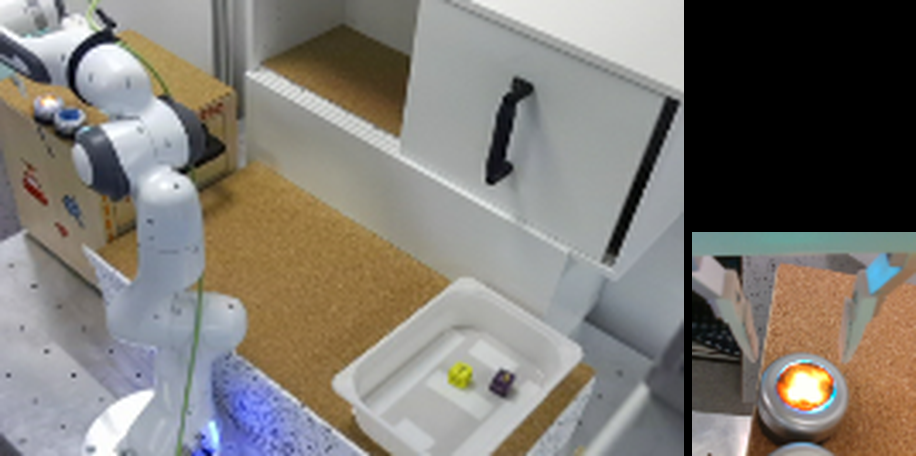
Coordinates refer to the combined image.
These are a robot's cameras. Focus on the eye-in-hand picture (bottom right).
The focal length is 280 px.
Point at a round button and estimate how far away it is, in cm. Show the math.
Pixel: (805, 387)
Edges: (772, 365), (834, 427)
Apparent size = sqrt((834 - 772)^2 + (427 - 365)^2) = 88 px
Physical size ≈ 6.4 cm
Distance from the camera = focal length * physical size / apparent size = 280 * 6.4 / 88 = 20.4 cm
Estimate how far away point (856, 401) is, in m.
0.250
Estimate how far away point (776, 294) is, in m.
0.328
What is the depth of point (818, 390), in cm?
20.2
